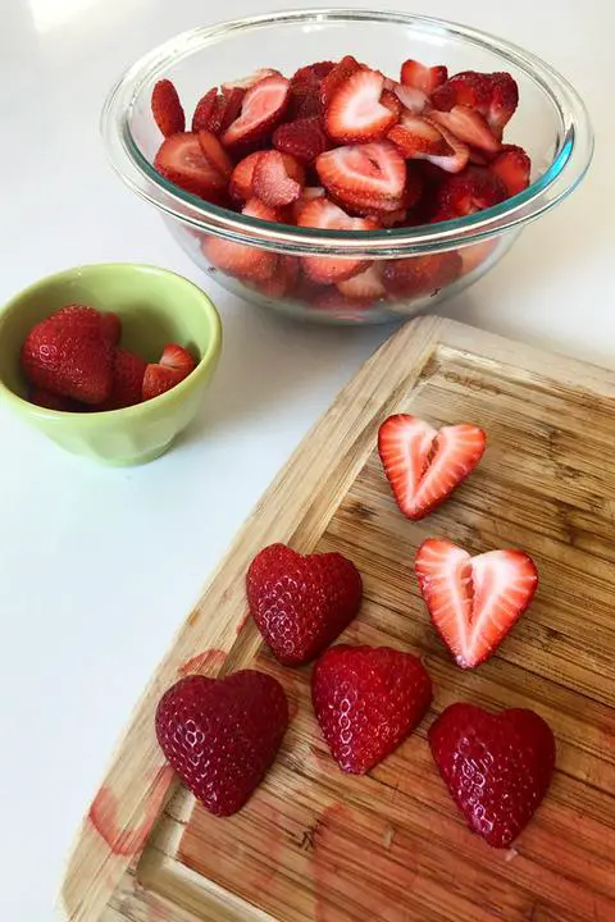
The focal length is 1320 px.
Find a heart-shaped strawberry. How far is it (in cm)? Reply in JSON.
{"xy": [222, 734], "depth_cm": 45.0}
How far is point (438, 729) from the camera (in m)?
0.46
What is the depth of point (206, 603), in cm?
49.6
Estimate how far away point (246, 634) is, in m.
0.49
